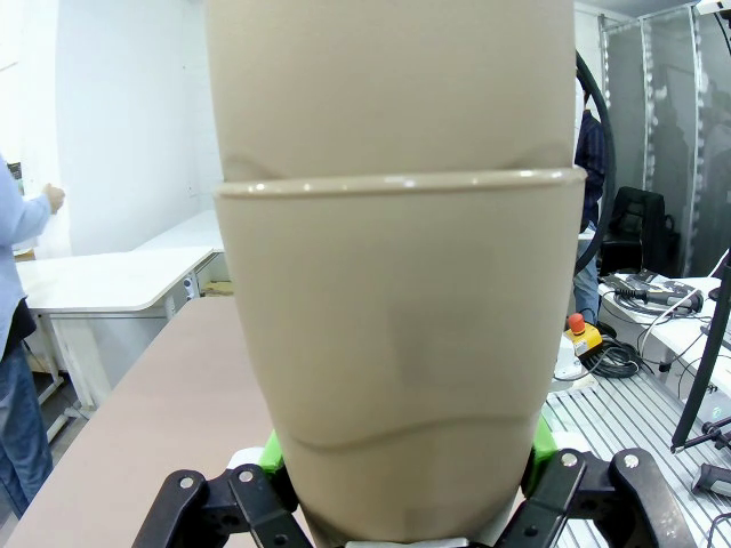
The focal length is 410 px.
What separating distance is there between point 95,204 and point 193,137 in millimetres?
1542

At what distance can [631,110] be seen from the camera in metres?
2.919

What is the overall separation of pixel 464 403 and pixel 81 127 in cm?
221.3

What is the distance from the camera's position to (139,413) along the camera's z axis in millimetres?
539

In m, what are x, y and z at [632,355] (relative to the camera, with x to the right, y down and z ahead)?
(0.648, 0.179, 0.856)

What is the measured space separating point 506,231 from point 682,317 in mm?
1114

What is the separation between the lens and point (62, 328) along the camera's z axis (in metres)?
1.789

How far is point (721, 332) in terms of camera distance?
385mm

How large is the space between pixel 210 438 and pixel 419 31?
0.551 m

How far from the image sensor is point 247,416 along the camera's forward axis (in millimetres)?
551

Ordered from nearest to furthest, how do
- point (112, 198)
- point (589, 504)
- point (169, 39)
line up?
1. point (589, 504)
2. point (112, 198)
3. point (169, 39)

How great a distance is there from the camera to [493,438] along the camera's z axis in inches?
3.08

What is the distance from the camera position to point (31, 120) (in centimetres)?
133.7

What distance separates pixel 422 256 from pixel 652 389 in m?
0.962

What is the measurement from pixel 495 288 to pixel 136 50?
2.832 meters

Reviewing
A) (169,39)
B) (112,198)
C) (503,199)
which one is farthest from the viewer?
(169,39)

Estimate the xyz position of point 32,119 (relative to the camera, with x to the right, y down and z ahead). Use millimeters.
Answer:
(-1520, -743, 1336)

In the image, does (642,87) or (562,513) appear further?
(642,87)

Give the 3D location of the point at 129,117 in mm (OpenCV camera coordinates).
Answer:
(-1411, -986, 2056)

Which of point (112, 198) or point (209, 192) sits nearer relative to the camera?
point (112, 198)

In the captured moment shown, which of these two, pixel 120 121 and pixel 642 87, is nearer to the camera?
pixel 120 121

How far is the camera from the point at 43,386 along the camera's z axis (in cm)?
209.8

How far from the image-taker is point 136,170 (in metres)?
2.208
